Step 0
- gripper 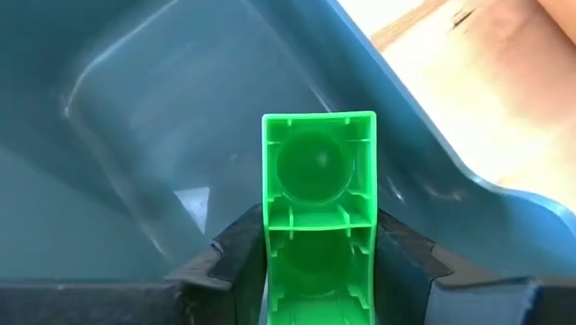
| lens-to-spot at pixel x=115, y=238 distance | 5.7 inches. |
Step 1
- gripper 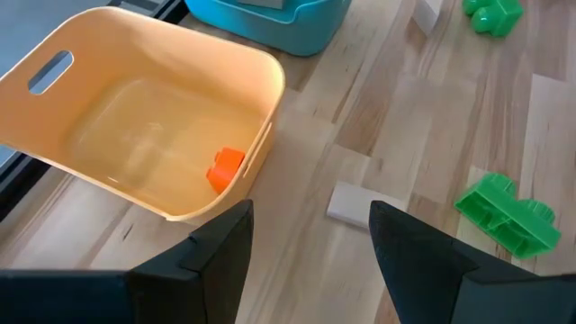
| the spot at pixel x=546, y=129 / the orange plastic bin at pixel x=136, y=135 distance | 16.0 inches. |
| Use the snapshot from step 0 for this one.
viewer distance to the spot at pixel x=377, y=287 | 3.3 inches. |
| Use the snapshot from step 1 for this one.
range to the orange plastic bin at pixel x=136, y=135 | 11.2 inches. |
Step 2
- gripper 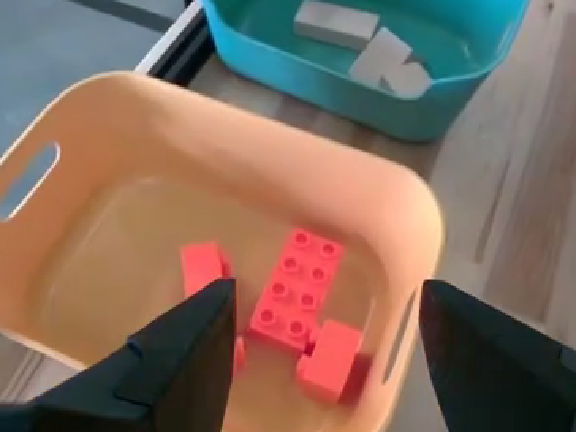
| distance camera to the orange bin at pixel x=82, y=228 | 11.8 inches. |
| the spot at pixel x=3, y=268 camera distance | 10.0 inches. |
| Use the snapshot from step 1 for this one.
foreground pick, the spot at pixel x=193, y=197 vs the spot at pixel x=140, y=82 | The spot at pixel x=193, y=197. |
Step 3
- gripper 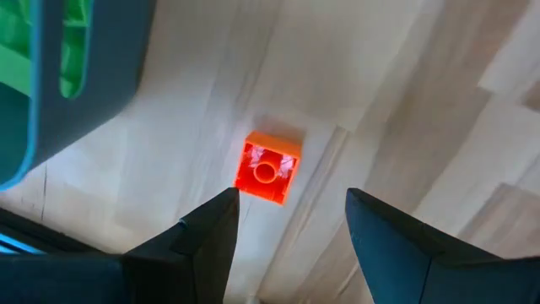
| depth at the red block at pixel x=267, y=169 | 6.2 inches. |
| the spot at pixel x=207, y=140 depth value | 6.9 inches. |
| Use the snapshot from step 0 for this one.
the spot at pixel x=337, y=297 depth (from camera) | 3.7 inches. |
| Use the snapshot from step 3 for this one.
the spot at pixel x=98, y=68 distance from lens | 4.8 inches. |
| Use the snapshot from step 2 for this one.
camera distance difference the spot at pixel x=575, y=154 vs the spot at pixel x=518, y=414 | 11.1 inches. |
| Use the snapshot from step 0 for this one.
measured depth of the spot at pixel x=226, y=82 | 6.1 inches. |
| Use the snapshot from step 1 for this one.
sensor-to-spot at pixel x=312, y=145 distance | 11.1 inches. |
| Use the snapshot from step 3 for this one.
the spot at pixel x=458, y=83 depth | 5.6 inches. |
